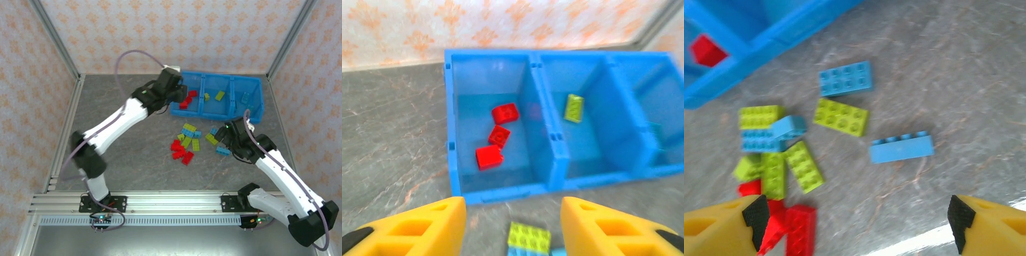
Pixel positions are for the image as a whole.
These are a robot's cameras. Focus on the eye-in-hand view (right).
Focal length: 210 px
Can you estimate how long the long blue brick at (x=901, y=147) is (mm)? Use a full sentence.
The real-world length of the long blue brick at (x=901, y=147) comes to approximately 64 millimetres.

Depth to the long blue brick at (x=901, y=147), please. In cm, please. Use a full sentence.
The long blue brick at (x=901, y=147) appears at a camera distance of 21.1 centimetres.

